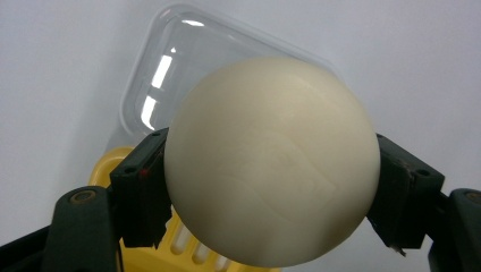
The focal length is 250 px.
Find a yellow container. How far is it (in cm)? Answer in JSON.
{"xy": [183, 255], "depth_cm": 17.4}
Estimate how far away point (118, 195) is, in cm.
6.9
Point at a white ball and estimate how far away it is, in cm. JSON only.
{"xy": [272, 149], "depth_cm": 6.7}
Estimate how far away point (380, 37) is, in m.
0.170
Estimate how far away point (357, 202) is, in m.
0.073
